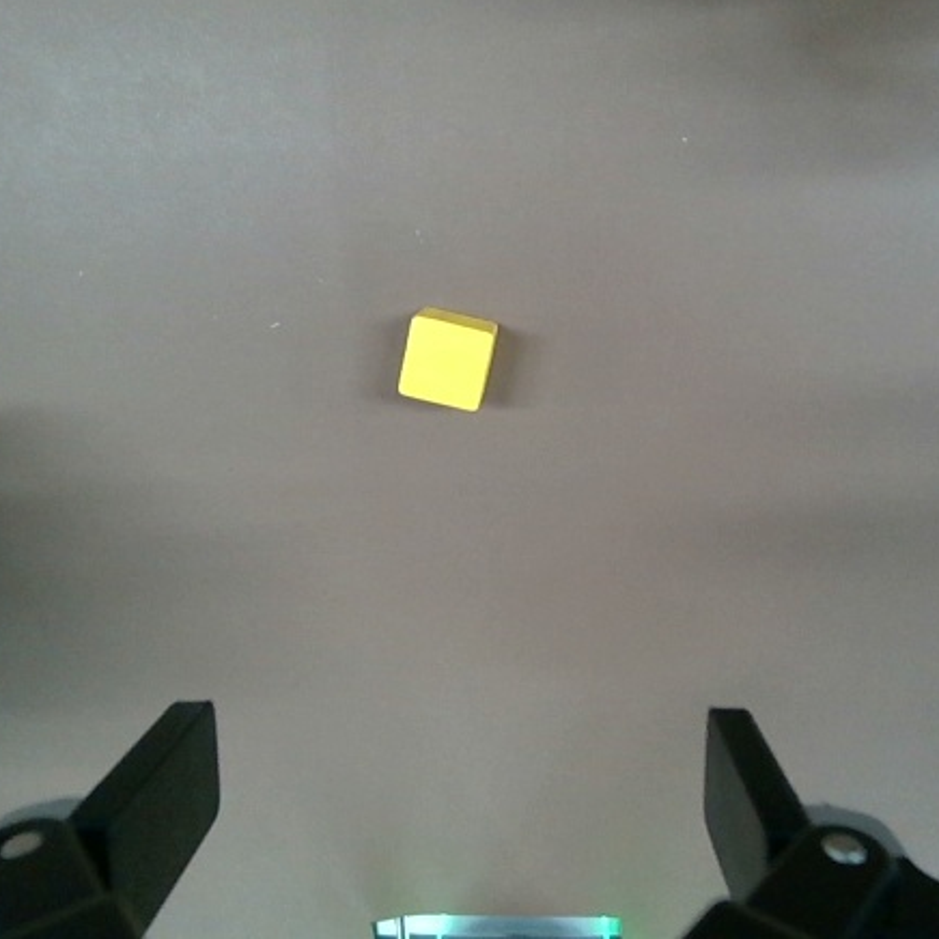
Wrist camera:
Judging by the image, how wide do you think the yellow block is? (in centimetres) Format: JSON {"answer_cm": 5.1}
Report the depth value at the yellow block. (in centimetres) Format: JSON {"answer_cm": 50.2}
